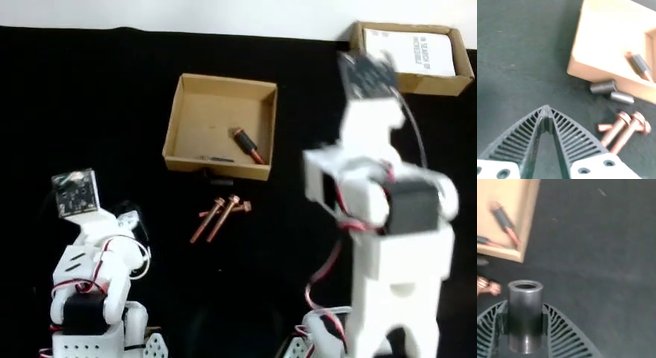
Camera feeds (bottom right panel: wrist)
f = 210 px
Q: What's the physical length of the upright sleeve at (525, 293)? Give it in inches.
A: 1.7 inches.
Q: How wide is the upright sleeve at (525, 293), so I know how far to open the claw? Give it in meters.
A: 0.020 meters.
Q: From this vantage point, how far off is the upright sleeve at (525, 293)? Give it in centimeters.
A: 11.5 centimeters.
